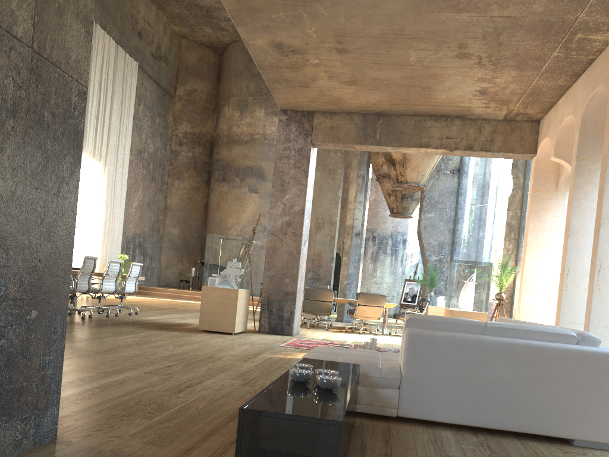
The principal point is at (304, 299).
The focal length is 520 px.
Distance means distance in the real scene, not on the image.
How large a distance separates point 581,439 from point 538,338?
2.18 feet

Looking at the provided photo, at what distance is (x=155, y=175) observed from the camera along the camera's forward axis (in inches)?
879

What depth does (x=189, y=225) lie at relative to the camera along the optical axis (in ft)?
79.4

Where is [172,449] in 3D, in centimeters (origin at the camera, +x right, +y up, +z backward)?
(-62, -71, -246)

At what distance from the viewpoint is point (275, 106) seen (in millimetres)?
22747

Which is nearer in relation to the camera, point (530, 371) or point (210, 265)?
point (530, 371)

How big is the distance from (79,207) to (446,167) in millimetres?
11440

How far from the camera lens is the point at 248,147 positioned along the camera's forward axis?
22842 mm

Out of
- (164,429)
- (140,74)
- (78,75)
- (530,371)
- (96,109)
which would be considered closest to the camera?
(78,75)

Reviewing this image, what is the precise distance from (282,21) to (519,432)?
201 inches

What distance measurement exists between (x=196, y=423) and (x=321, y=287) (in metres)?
36.4

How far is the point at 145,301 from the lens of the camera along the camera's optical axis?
15979mm

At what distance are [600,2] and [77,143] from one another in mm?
5194

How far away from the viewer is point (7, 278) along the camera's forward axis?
6.63 feet

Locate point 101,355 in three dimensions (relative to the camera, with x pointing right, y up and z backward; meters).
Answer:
(-1.93, -0.54, -4.99)

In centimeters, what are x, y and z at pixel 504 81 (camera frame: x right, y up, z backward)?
(268, 292, -700)

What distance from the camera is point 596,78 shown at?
611 centimetres

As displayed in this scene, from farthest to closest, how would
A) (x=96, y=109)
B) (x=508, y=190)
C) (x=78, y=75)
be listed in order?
(x=96, y=109), (x=508, y=190), (x=78, y=75)

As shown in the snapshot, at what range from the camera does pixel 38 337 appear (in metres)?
2.24

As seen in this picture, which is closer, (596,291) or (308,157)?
(596,291)

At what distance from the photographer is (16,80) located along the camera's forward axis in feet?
6.45

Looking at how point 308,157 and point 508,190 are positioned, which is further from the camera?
point 508,190

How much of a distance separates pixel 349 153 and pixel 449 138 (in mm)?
14565
